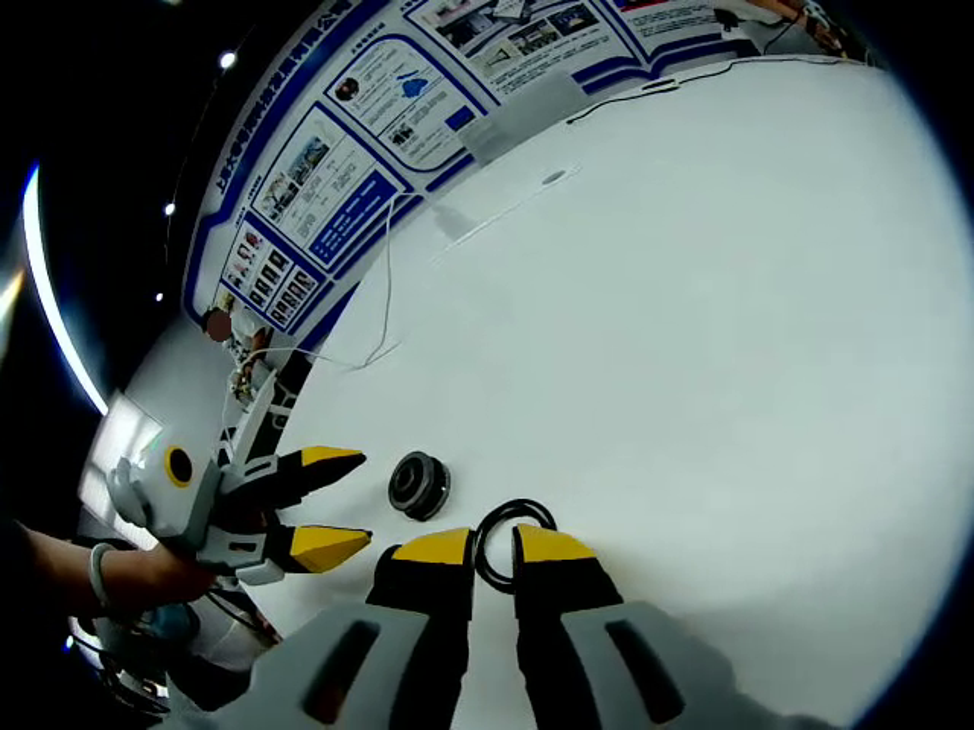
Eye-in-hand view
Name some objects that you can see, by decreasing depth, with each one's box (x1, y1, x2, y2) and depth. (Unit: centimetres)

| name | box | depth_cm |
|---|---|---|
| blue and white poster | [216, 213, 321, 328] | 249.8 |
| blue and white poster | [253, 105, 405, 268] | 188.7 |
| black metal pulley | [388, 452, 450, 522] | 18.3 |
| black cable | [473, 499, 557, 595] | 15.2 |

